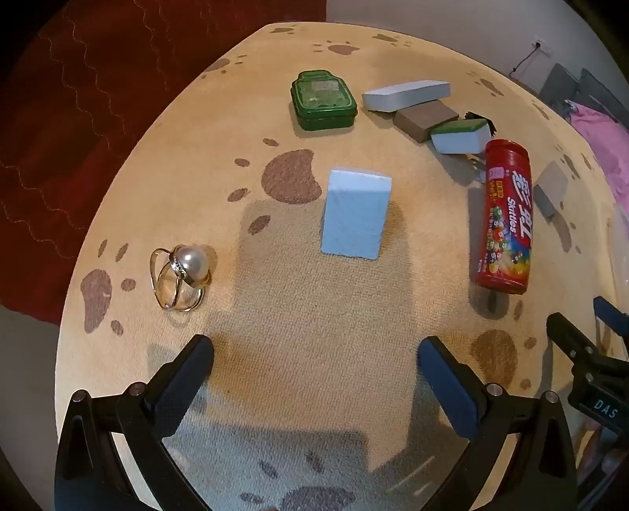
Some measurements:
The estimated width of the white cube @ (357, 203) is 30mm.
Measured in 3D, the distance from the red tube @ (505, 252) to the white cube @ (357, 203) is 84mm.
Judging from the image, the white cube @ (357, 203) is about 44mm long.
